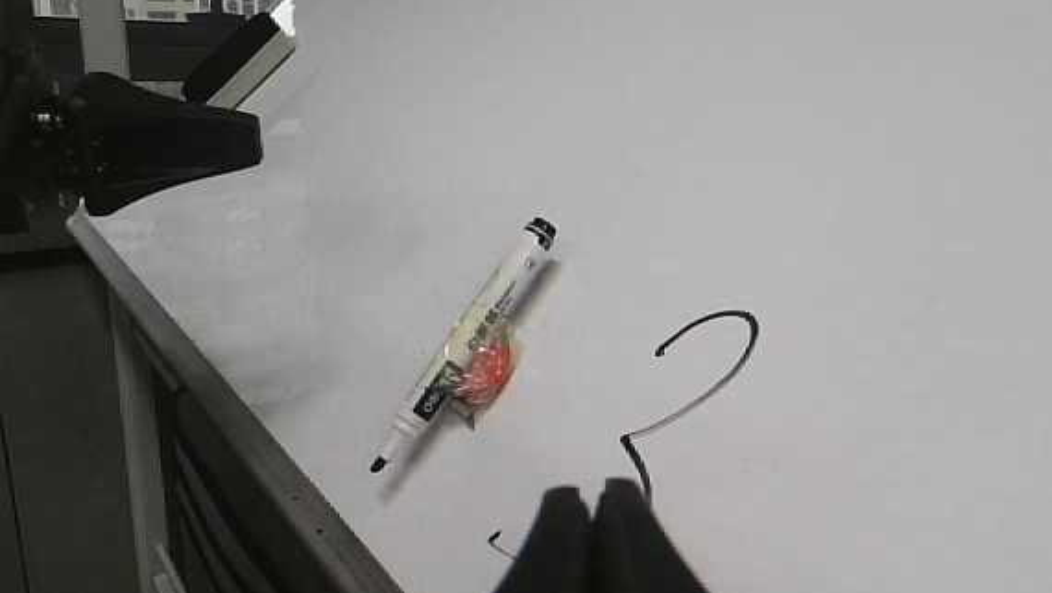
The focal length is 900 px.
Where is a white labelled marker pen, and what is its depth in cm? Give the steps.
Pixel: (502, 292)
Endpoints: (374, 472), (551, 224)
Apparent span = √((551 - 374)² + (472 - 224)²) = 305 px
Physical span ≈ 13.8 cm
Distance = focal length × physical span / apparent span = 900 × 13.8 / 305 = 40.7 cm
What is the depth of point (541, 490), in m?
0.36
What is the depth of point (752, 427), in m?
0.32
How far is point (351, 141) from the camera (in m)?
0.66
